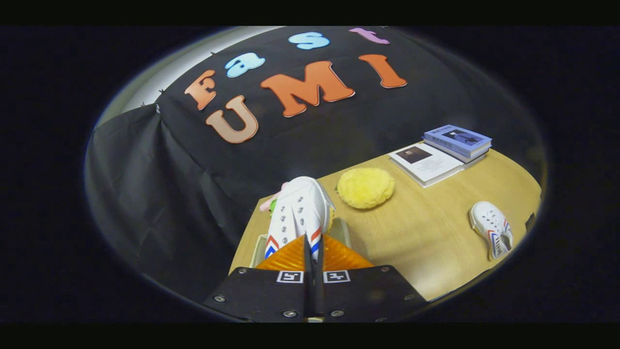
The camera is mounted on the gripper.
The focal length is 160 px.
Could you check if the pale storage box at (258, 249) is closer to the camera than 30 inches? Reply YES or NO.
YES

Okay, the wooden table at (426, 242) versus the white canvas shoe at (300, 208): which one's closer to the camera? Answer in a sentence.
Checking the wooden table at (426, 242) against the white canvas shoe at (300, 208), the one with less depth is the white canvas shoe.

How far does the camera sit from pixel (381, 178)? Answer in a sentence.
In camera coordinates, pixel (381, 178) has a depth of 394 millimetres.

